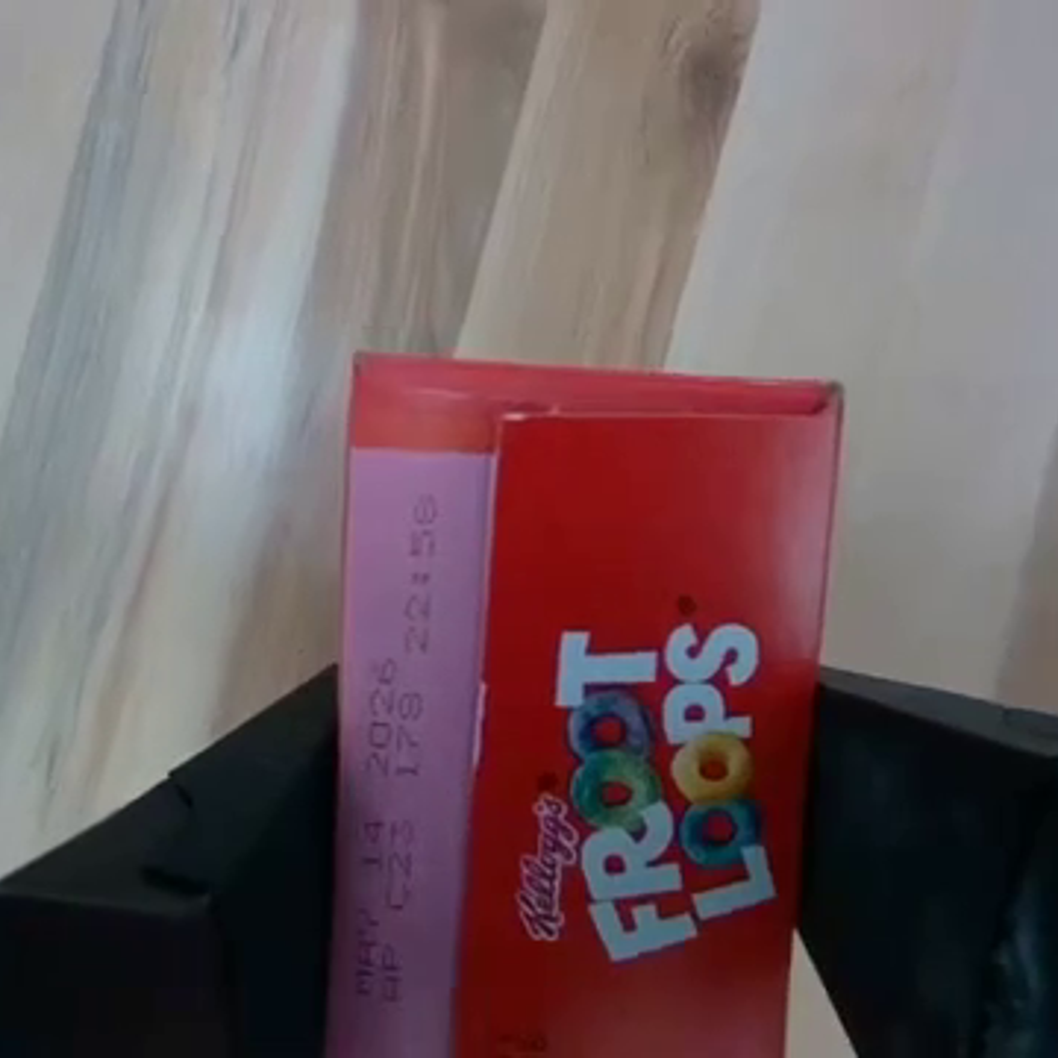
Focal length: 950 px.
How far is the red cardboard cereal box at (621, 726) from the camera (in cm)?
8.4
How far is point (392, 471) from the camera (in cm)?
8.3
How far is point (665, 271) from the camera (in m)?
0.22
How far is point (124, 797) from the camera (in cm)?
21.7
